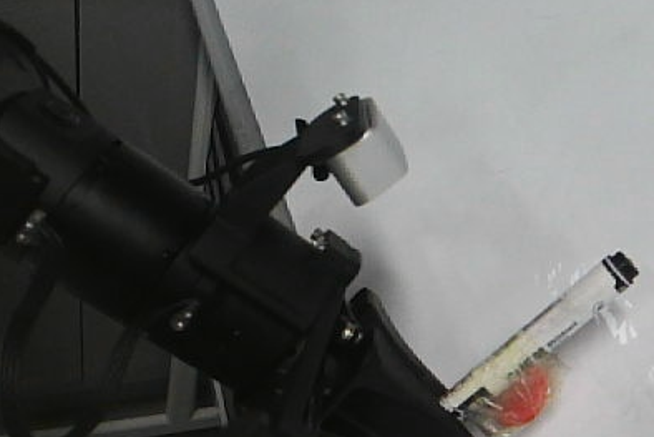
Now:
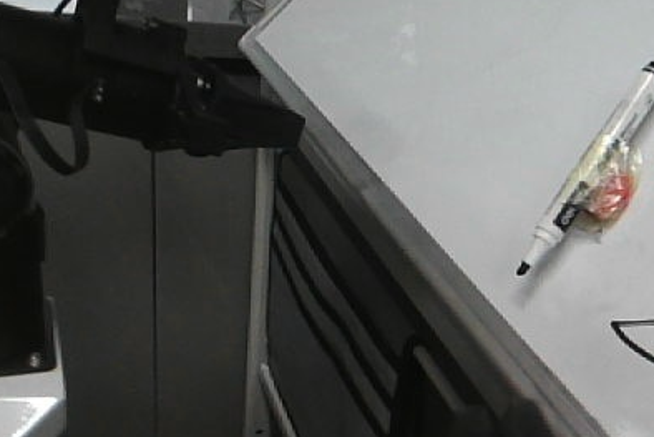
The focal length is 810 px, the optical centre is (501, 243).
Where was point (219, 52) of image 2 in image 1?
out of view
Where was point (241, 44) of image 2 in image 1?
out of view
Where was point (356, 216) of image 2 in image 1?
hidden
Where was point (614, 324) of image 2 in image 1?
out of view
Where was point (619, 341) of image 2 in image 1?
out of view
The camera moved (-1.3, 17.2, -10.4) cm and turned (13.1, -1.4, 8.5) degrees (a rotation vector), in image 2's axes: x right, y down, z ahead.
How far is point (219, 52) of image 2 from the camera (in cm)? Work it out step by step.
In image 1: out of view, so can't triangulate
Depth by eye ≈ 94.2 cm
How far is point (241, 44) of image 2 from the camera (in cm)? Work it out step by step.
In image 1: out of view, so can't triangulate
Depth by eye ≈ 88.6 cm
